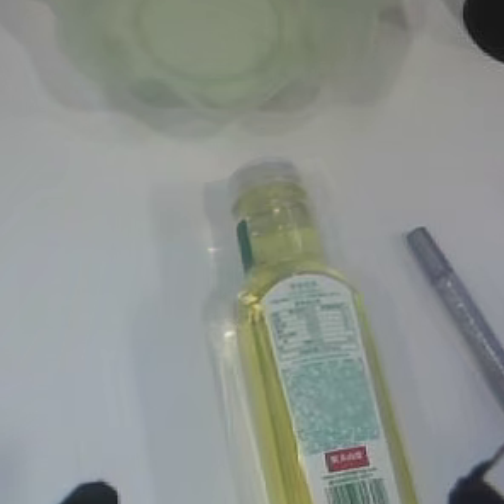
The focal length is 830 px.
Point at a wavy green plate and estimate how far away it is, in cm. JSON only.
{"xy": [205, 21], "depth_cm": 52.7}
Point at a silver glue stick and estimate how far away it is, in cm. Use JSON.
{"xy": [474, 327], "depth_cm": 45.0}
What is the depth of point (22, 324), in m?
0.43
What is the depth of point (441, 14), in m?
0.56
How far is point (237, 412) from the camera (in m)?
0.42
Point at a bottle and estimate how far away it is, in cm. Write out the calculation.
Location: (309, 390)
Edges: (246, 379), (373, 346)
Apparent size = sqrt((373 - 246)^2 + (379 - 346)^2) = 131 px
Real size: about 6.1 cm
Depth = focal length * real size / apparent size = 830 * 6.1 / 131 = 38.6 cm
